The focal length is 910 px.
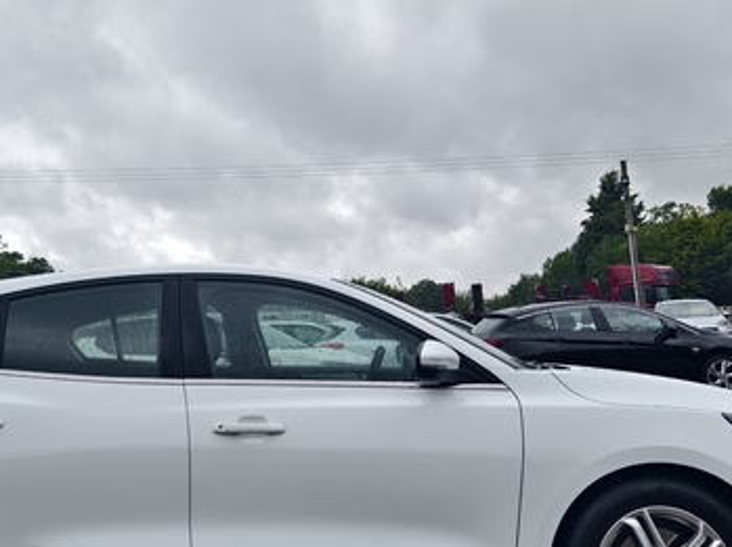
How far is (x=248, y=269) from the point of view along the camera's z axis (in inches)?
143

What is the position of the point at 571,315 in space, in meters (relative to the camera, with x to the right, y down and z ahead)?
(2.76, 0.56, 12.63)

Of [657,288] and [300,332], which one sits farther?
[657,288]

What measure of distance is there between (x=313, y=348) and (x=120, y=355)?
0.73m

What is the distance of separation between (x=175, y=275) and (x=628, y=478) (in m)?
1.83

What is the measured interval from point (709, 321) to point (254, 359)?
1772 centimetres

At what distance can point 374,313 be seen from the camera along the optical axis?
3519 millimetres

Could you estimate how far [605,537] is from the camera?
3.26 metres

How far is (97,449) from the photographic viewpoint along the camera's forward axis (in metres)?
3.23

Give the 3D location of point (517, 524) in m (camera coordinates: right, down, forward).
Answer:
(0.51, 0.87, 3.25)

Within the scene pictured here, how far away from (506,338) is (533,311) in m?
0.58

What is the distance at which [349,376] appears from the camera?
3.39 metres

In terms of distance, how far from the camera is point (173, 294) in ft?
11.6

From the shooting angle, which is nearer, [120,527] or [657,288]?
[120,527]

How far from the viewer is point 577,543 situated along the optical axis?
324cm

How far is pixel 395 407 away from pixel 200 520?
0.80m

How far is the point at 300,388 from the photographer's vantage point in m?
3.34

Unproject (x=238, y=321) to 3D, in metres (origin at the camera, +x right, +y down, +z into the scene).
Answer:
(-0.50, 0.19, 3.50)

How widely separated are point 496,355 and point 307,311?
2.41 ft

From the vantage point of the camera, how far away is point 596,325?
41.4 ft

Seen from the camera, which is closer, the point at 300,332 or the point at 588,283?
the point at 300,332
